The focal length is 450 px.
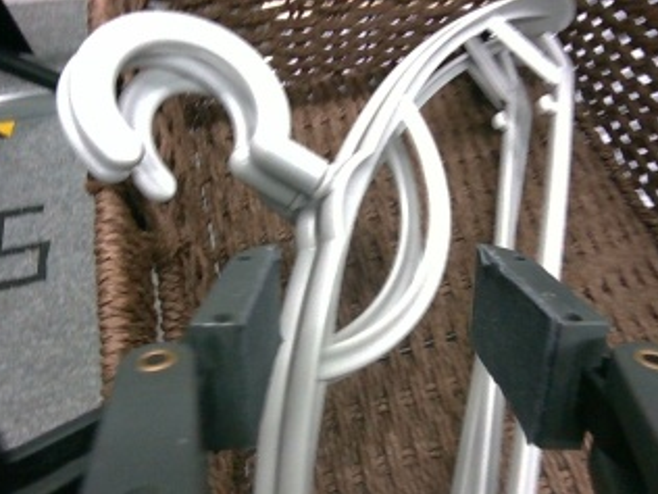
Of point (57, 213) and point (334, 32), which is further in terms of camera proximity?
point (57, 213)

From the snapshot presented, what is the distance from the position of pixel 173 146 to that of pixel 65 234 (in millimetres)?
1049

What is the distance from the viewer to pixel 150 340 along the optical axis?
13.4cm

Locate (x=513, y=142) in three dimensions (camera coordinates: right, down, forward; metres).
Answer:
(0.109, -0.062, 0.264)

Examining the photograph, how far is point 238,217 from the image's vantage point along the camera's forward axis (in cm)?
25.5

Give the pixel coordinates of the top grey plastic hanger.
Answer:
(317,257)

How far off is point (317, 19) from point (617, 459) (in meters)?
0.26

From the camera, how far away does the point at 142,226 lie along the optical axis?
6.05 inches

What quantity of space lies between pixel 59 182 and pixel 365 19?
3.757 ft

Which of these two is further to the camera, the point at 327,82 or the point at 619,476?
the point at 327,82

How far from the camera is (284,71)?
0.926 ft

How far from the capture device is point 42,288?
103.4cm

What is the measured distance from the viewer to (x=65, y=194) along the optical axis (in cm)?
114.7

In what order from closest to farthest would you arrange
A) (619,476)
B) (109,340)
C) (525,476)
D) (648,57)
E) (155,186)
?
(619,476) < (109,340) < (155,186) < (525,476) < (648,57)

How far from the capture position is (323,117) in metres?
0.29

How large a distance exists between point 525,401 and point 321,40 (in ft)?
0.81

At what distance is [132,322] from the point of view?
12.1cm

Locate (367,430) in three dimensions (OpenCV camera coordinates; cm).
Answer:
(1.8, 8.4, 20.6)
